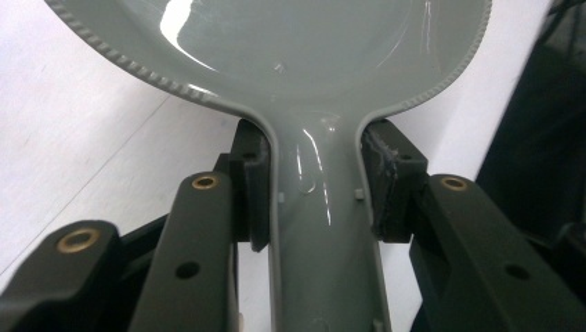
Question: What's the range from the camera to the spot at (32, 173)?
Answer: Approx. 178 mm.

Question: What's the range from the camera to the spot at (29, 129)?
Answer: Approx. 187 mm.

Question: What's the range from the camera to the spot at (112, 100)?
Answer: Approx. 197 mm.

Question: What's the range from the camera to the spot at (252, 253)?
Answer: Approx. 169 mm.

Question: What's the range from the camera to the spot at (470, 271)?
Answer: Approx. 53 mm.

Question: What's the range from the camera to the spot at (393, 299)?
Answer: Approx. 165 mm.

